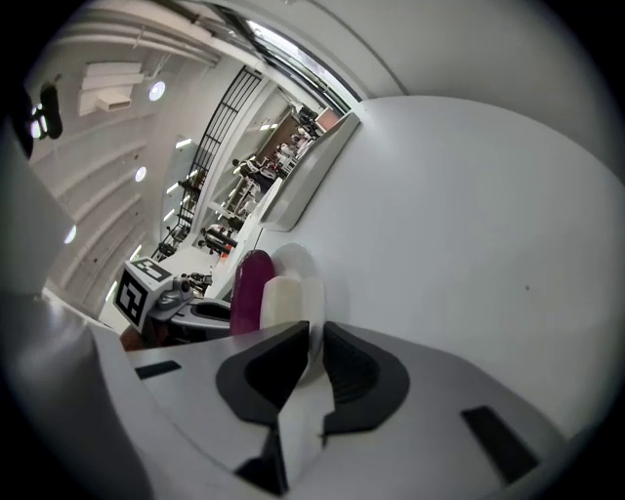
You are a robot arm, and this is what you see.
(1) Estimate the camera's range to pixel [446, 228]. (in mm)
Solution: 80 mm
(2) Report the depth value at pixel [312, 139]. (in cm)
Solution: 331.5 cm
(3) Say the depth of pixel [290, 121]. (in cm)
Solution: 411.3 cm
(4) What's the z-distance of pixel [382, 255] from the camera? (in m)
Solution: 0.112 m
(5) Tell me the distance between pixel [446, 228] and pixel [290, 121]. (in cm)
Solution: 607.0 cm
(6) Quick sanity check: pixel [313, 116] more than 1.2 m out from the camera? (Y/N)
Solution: Y
